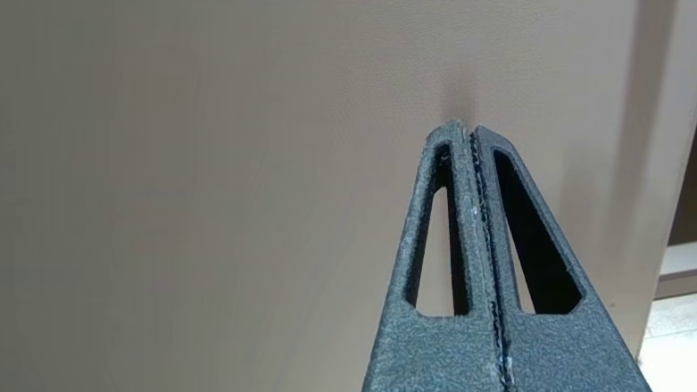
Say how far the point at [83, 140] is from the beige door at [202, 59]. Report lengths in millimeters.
Best guess: 126 mm.
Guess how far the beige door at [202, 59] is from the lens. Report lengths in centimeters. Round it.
The camera is 45 cm from the beige door at [202, 59].
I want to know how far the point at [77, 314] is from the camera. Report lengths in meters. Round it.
Looks like 0.64 m.
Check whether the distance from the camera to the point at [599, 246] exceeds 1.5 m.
No
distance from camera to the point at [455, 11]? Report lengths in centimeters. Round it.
It's 43 cm away.
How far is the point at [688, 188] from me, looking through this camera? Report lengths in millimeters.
947 mm.
